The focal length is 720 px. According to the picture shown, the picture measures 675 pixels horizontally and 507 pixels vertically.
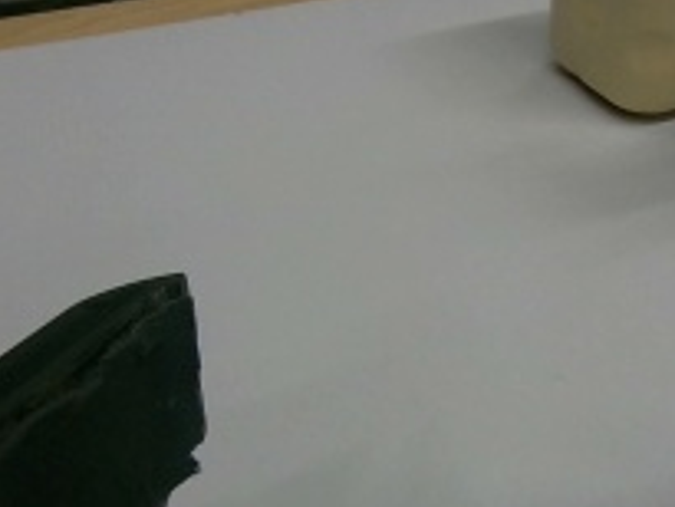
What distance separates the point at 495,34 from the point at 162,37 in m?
0.17

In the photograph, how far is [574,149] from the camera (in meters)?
0.29

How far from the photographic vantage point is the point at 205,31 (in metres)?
0.41

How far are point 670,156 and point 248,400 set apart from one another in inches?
7.83

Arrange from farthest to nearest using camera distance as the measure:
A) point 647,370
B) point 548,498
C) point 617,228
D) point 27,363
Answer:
point 617,228 → point 647,370 → point 548,498 → point 27,363

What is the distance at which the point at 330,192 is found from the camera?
0.934 feet

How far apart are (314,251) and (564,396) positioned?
10.3cm

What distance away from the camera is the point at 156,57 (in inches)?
15.08

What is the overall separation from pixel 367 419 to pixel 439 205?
0.330 ft

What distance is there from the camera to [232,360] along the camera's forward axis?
0.734 feet

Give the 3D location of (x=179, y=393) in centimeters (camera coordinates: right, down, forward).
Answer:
(-1.8, 1.6, 8.6)

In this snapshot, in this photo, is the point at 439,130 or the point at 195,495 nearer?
the point at 195,495

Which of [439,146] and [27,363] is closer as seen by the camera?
[27,363]

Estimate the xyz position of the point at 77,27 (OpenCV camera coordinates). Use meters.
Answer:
(-0.147, -0.130, 0.457)

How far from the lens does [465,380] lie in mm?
208

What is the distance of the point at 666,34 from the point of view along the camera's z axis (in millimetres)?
275

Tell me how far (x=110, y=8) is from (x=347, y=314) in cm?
33.4

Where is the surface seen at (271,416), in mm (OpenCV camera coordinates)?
(-17, 46, 206)

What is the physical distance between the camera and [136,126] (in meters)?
0.33

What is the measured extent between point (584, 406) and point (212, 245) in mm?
141

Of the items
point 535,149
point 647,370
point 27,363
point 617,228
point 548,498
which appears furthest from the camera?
point 535,149

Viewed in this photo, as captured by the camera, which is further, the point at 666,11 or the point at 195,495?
the point at 666,11

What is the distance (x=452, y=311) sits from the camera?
0.752ft
